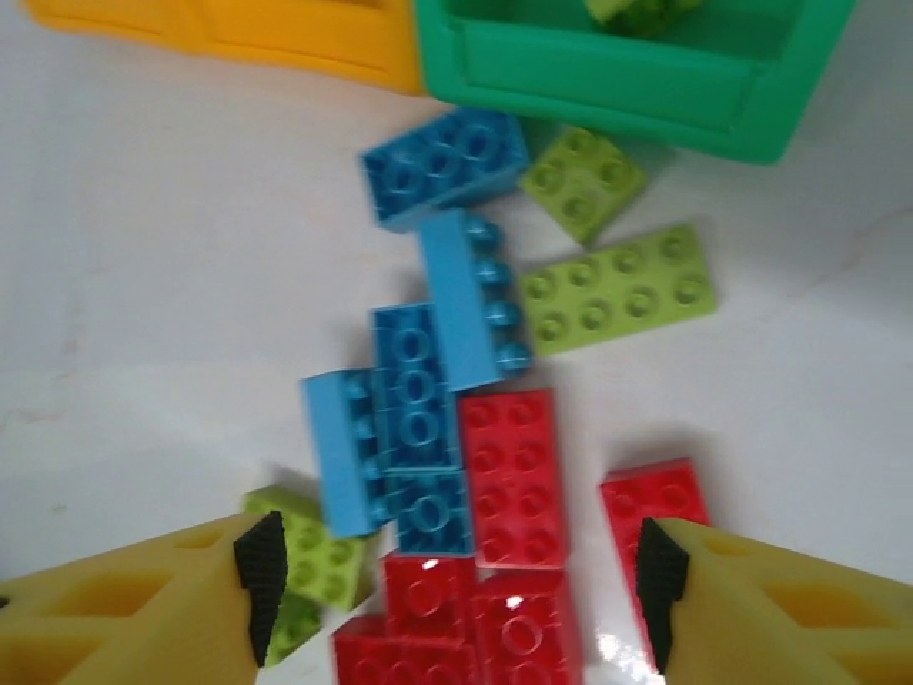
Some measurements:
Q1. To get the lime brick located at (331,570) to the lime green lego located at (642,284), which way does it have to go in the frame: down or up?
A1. Up.

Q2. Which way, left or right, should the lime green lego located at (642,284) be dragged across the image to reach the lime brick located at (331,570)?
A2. Left.

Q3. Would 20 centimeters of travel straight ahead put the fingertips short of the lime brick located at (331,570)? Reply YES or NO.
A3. NO.

